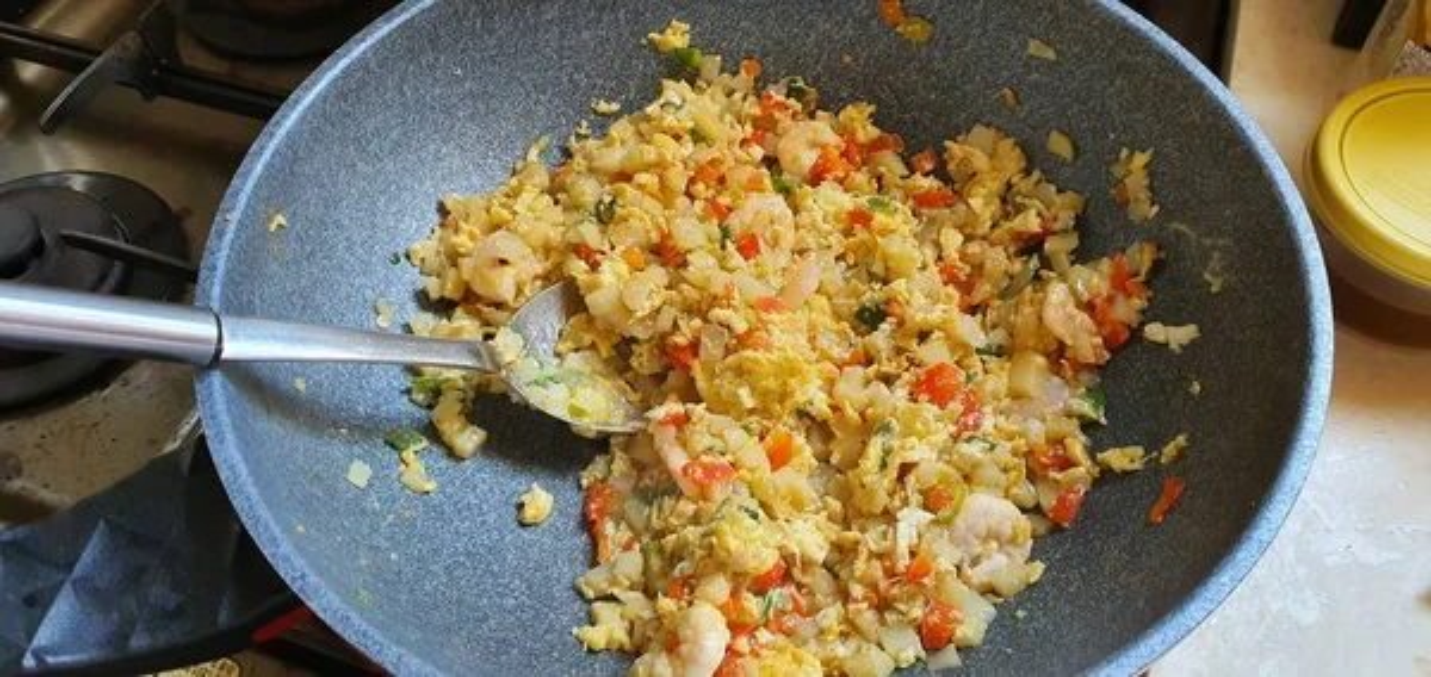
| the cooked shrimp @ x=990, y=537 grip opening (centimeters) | 2 |
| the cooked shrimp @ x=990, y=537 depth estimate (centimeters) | 56 |
